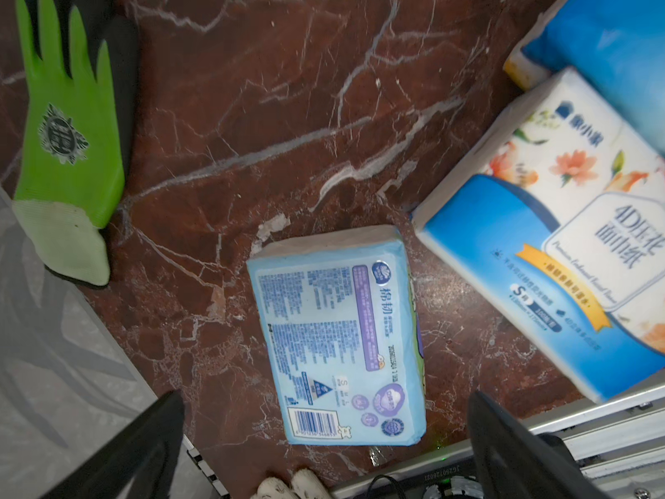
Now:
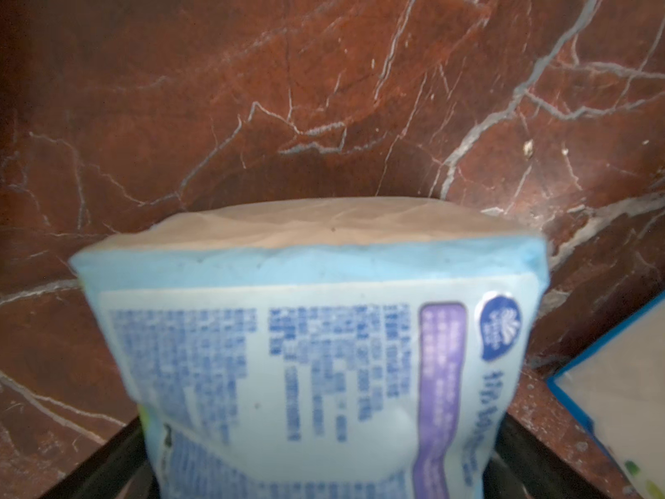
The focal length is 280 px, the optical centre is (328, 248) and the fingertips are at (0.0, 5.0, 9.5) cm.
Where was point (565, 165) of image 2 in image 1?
[399, 88]
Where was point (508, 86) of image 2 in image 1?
[361, 53]
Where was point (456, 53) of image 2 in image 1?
[334, 41]
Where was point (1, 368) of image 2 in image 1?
[142, 230]
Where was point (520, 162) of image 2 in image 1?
[375, 91]
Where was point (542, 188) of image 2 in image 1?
[389, 103]
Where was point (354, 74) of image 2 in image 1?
[289, 59]
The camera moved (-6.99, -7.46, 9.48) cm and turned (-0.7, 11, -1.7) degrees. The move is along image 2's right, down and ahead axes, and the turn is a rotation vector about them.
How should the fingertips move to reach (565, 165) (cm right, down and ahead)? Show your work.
Match in image 1: (399, 88)
Lens distortion: small
Corrected for the turn = (399, 88) rotated by (0.7, -11, 1.7) degrees = (349, 90)
Disparity in x = 349 - 565 = -216 px
Pixels from centre = 349 - 328 = 21 px
Depth = (focal length * move right - pixels from centre * move ahead) / disparity = (280 * (-6.99) - 21 * 9.48) / (-216) = (-1957.2 - 199.08) / (-216) = -2156.28 / (-216) = 10.0 cm
Right of the camera: about 8.5 cm
Down from the camera: about -2.8 cm
From the fingertips = (right, down, depth) - fingertips = (8.5, -2.8, 10.0) - (0.0, 5.0, 9.5) = (8.5, -7.8, 0.5) cm
Between the fingers? no
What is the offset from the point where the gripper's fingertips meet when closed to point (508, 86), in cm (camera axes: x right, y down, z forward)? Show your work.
Match in image 1: (361, 53)
Lens distortion: small
Corrected for the turn = (361, 53) rotated by (0.7, -11, 1.7) degrees = (313, 49)
Disparity in x = 313 - 508 = -195 px
Pixels from centre = 313 - 328 = -15 px
Depth = (focal length * move right - pixels from centre * move ahead) / disparity = (280 * (-6.99) - (-15) * 9.48) / (-195) = (-1957.2 - (-142.2)) / (-195) = -1815 / (-195) = 9.3 cm
Right of the camera: about 6.0 cm
Down from the camera: about -5.0 cm
From the fingertips = (right, down, depth) - fingertips = (6.0, -5.0, 9.3) - (0.0, 5.0, 9.5) = (6.0, -10.0, -0.2) cm
Between the fingers? no
